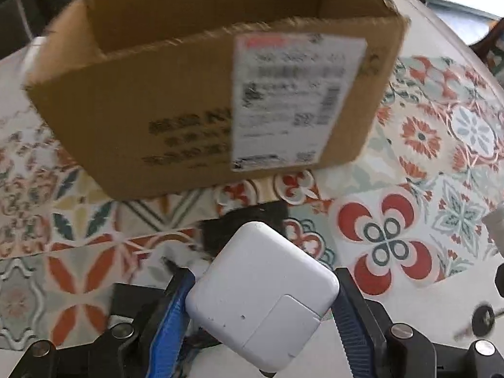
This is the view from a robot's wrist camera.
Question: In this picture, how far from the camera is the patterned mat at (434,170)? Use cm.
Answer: 27.1 cm

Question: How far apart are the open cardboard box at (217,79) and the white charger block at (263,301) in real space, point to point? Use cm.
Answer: 11.9 cm

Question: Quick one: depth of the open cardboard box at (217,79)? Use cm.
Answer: 15.4 cm

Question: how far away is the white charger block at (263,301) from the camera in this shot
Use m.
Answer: 0.096 m

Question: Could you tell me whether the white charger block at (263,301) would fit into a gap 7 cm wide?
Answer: yes

